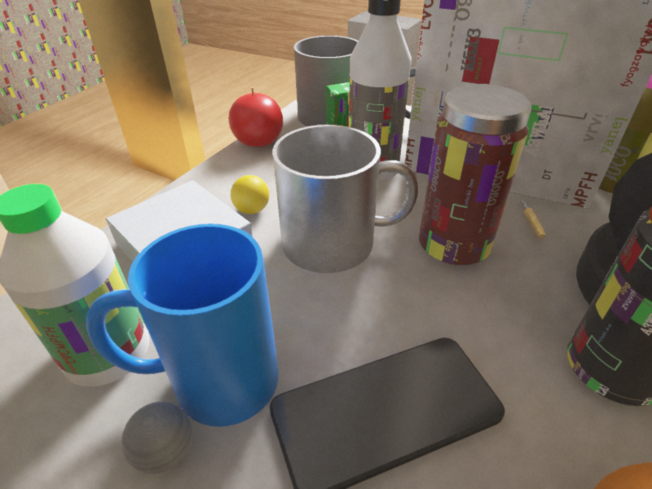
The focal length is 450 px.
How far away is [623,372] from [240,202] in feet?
1.113

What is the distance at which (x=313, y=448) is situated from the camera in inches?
10.81

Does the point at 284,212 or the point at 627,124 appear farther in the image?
the point at 627,124

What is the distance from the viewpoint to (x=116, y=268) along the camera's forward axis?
292 mm

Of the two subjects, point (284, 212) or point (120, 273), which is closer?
point (120, 273)

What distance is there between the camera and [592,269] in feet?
1.182

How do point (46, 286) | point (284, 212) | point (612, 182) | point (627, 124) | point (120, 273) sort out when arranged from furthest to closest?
point (612, 182) → point (627, 124) → point (284, 212) → point (120, 273) → point (46, 286)

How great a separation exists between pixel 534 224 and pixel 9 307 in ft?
1.568

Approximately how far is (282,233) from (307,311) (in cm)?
7.9

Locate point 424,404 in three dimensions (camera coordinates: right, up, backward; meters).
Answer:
(0.065, -0.106, -0.296)

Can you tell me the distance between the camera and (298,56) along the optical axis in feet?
1.854

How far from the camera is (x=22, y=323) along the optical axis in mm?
361

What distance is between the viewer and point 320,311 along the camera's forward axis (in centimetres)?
36.7

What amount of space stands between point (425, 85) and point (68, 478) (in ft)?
1.445

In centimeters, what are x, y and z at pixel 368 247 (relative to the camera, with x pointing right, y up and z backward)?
(3.9, -0.3, -41.0)

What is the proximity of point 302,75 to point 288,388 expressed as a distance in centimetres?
41.0

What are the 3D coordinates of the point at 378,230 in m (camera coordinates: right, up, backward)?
(0.052, 0.014, -0.446)

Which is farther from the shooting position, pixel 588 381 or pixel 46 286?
pixel 588 381

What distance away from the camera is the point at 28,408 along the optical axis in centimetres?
30.5

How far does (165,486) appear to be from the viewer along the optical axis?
26.7 cm

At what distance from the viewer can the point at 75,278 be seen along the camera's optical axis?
0.260 m

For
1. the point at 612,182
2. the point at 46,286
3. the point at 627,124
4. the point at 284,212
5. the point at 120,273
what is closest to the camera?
the point at 46,286

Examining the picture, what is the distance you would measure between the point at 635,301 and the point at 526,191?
249 mm
